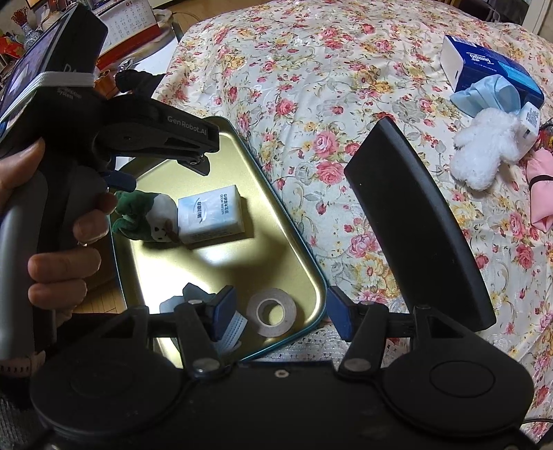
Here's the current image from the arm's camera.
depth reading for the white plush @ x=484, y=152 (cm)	17.6
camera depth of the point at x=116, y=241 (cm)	26.8
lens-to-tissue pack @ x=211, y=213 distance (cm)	26.5
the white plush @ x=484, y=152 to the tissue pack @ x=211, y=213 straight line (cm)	28.1
